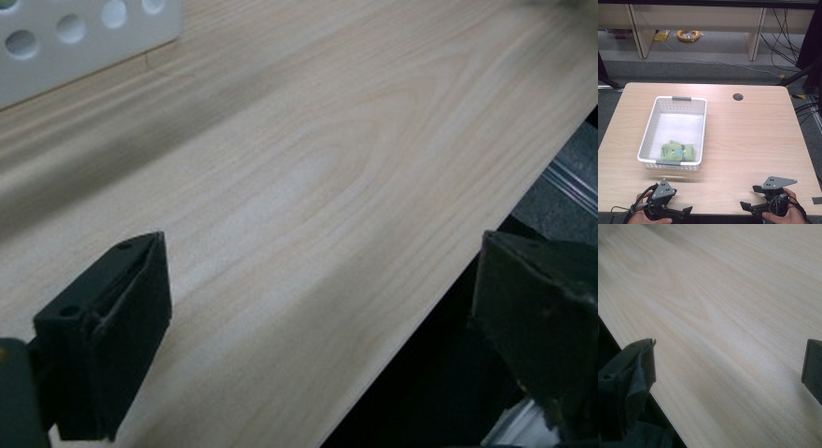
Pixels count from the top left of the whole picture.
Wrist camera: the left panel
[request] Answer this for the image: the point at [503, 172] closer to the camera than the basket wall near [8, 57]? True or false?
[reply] False
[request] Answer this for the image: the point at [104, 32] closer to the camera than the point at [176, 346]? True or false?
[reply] False
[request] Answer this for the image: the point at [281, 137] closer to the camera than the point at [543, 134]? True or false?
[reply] True
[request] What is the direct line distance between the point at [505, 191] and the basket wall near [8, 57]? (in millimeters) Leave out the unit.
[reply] 177
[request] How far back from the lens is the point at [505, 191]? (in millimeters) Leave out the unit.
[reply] 162
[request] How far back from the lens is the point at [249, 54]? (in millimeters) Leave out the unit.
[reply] 166
